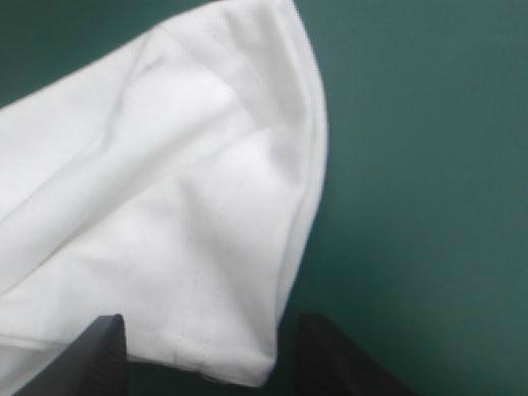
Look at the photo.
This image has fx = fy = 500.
Centering the claw on the sleeve located at (214,203) means moving it 0 centimeters right and 3 centimeters up.
